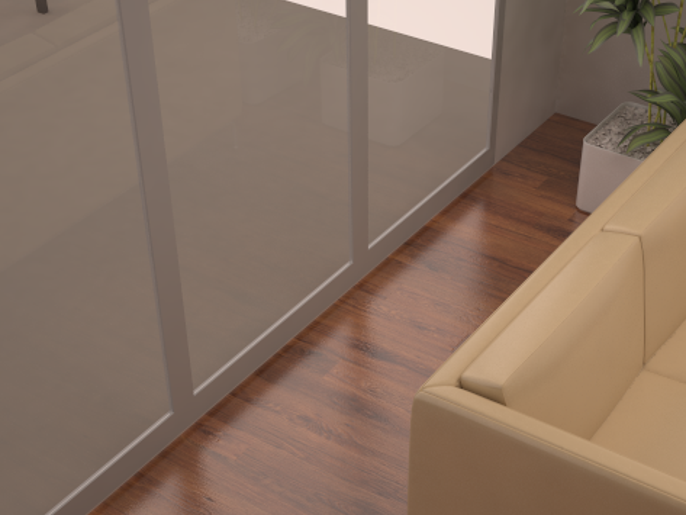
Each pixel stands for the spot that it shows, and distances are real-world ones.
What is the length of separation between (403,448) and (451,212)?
4.74 ft

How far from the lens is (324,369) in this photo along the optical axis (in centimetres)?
446

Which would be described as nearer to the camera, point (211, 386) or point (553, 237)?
point (211, 386)

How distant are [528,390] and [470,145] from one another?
2.30m

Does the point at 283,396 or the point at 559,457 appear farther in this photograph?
the point at 283,396

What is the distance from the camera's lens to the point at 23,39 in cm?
310

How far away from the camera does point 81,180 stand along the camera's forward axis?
341cm

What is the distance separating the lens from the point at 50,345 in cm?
350

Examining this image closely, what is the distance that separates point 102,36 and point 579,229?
4.70ft

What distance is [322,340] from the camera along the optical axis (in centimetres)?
460

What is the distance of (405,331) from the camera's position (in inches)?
182

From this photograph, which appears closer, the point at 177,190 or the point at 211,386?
the point at 177,190

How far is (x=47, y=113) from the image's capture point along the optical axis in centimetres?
323

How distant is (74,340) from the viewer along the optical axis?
3.58m

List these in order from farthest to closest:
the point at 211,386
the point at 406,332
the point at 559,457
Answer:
the point at 406,332 → the point at 211,386 → the point at 559,457

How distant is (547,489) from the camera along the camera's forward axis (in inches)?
119

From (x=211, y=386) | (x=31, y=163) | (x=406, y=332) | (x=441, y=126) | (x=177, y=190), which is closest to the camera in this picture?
(x=31, y=163)

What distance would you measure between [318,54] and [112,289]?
1065 millimetres

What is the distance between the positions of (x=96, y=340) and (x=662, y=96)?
2.30m

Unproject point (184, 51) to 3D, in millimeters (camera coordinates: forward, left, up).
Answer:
(3603, 433, 560)

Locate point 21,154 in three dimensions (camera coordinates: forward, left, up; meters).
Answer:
(3.20, 0.79, 0.25)

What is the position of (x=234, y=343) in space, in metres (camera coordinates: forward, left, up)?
(4.28, 0.36, -0.29)

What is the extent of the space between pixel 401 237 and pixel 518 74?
0.98m
